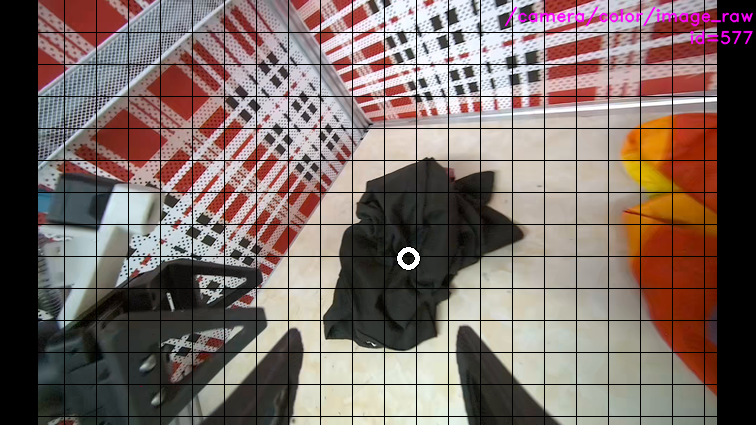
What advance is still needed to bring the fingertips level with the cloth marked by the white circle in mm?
191
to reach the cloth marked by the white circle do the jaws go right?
yes
